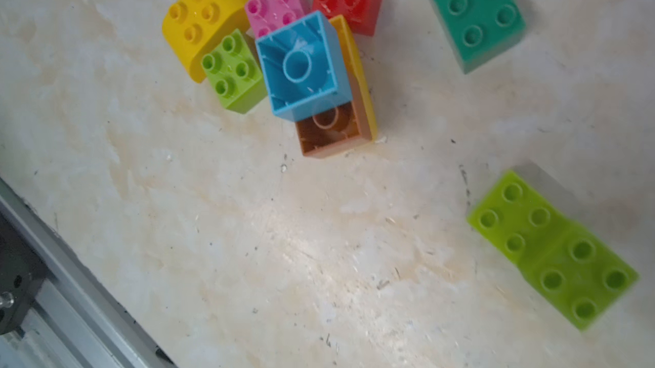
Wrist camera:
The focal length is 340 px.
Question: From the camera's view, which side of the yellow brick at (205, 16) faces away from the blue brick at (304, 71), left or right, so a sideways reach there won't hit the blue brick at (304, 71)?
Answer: Left

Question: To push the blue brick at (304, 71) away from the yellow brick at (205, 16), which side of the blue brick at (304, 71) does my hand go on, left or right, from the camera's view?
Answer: Left

